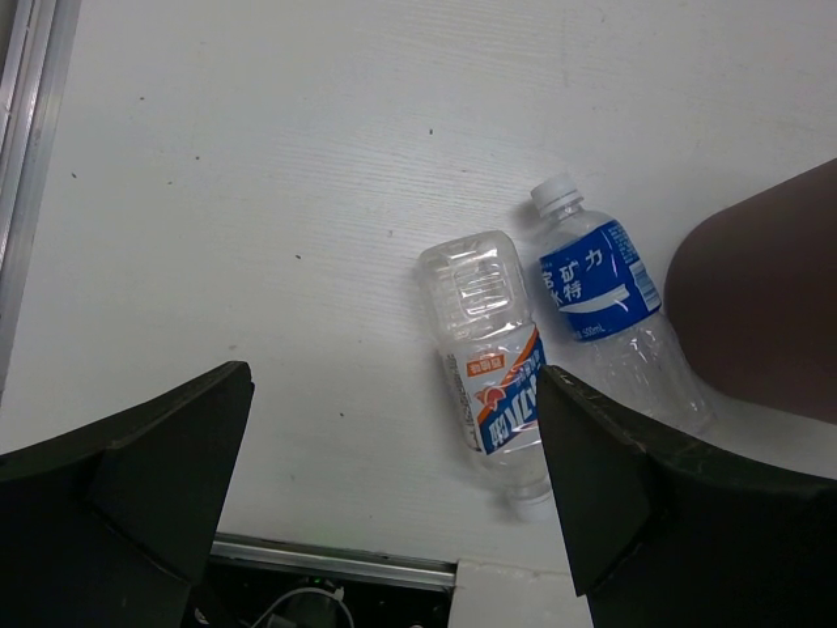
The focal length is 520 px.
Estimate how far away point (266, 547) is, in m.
0.374
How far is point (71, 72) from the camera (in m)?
0.375
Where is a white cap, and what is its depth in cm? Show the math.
Location: (556, 192)
Edge pixels: (535, 203), (574, 185)
Size in the image = sqrt((574 - 535)**2 + (203 - 185)**2) = 43 px
Actual size ~ 2.8 cm
Distance = focal length * actual size / size in the image = 520 * 2.8 / 43 = 33.9 cm
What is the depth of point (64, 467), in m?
0.072
